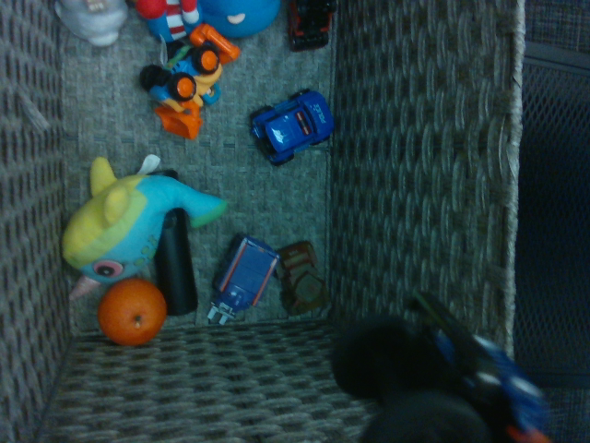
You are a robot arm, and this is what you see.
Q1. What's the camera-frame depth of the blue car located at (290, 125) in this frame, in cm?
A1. 60.0 centimeters

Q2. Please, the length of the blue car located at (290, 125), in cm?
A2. 8.5 centimeters

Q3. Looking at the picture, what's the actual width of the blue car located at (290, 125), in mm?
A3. 57 millimeters

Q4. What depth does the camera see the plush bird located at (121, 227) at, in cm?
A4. 53.8 centimeters

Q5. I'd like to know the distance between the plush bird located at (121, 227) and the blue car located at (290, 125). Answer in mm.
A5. 205 millimeters

